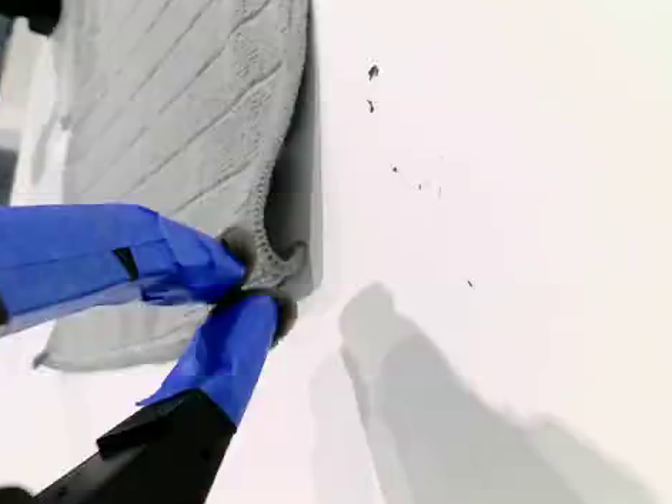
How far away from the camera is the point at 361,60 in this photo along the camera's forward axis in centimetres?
16.7

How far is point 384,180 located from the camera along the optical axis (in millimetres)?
154

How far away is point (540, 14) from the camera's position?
123 mm

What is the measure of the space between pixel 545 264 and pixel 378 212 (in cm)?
4.8

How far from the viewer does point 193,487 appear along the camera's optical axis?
9.3cm

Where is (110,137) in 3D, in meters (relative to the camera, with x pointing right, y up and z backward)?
(-0.121, 0.061, -0.343)

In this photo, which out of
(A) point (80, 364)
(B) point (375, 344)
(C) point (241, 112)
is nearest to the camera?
(B) point (375, 344)

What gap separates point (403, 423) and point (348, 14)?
0.350ft

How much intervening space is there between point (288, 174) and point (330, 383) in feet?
0.207

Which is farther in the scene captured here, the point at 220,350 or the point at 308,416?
the point at 308,416

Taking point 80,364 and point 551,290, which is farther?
point 80,364

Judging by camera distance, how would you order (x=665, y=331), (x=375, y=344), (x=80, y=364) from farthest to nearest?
(x=80, y=364) → (x=375, y=344) → (x=665, y=331)

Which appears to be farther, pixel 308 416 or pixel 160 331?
pixel 160 331

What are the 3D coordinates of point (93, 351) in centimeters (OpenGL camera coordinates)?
(-11.9, -4.9, -31.4)

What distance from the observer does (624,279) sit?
0.105 metres

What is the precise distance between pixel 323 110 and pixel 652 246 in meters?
0.100

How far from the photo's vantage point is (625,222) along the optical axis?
10.6 centimetres

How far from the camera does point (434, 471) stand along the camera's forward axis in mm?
131

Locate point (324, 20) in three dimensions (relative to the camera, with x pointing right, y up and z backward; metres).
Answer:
(-0.003, 0.066, -0.183)

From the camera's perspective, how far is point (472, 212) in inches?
5.16

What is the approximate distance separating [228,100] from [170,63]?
0.070 meters

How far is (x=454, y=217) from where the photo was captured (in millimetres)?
135

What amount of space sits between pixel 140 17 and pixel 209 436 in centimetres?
27.6
